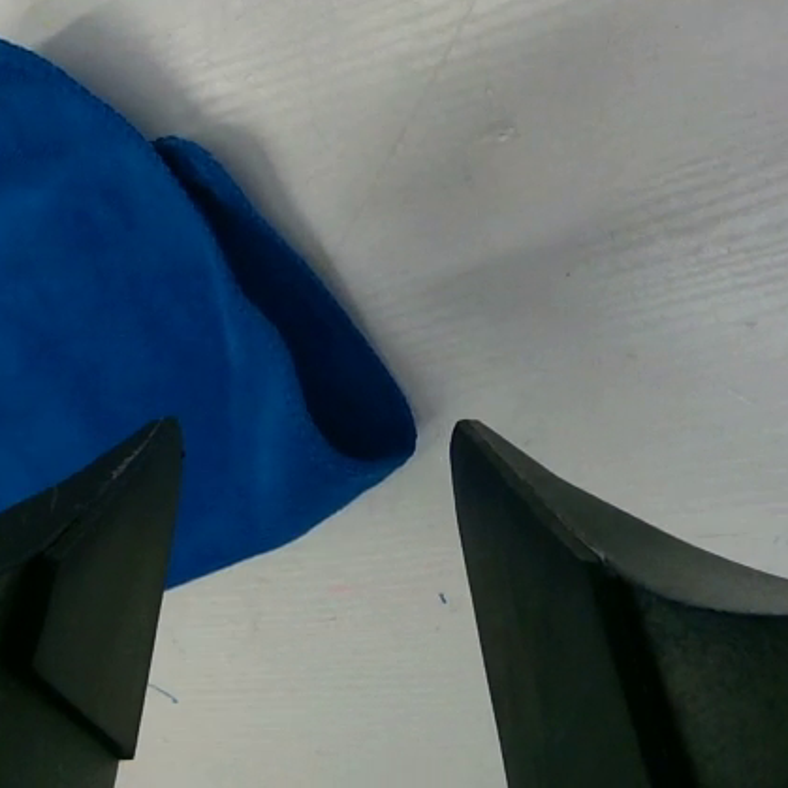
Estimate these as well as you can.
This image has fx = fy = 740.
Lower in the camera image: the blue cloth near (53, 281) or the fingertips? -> In the camera image, the fingertips appear lower than the blue cloth near (53, 281).
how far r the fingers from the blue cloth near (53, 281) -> About 12.1 centimetres from the blue cloth.
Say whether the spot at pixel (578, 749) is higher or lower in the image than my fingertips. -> In the image, the spot at pixel (578, 749) appears lower than the fingertips.
